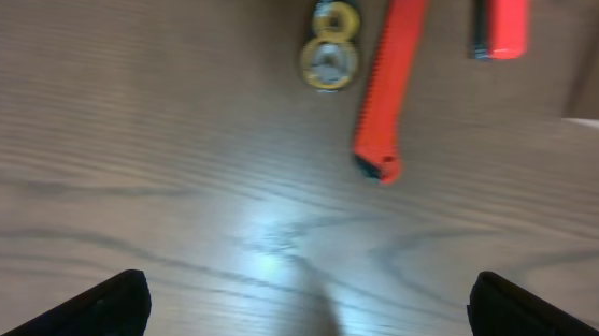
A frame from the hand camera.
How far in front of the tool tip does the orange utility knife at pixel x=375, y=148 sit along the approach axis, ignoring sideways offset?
About 0.172 meters along the axis.
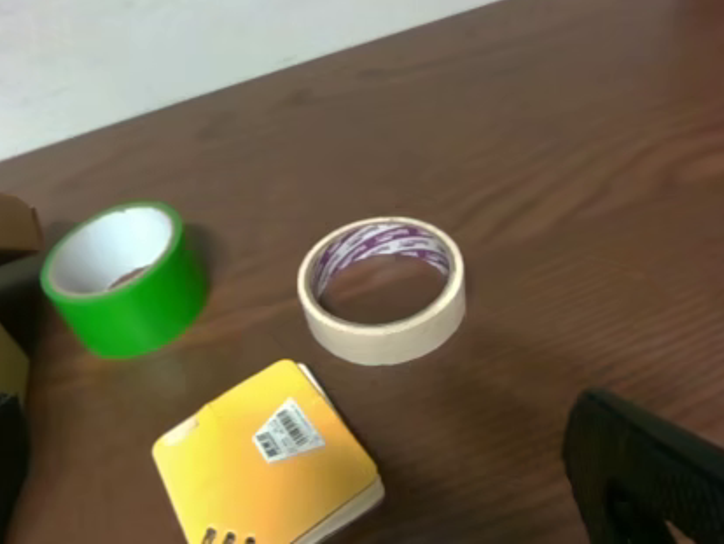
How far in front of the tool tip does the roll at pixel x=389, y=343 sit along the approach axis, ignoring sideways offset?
About 0.157 meters along the axis.
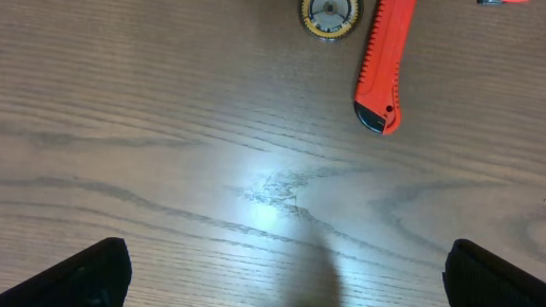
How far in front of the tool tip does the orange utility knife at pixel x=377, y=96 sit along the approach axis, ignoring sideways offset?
About 0.171 meters along the axis.
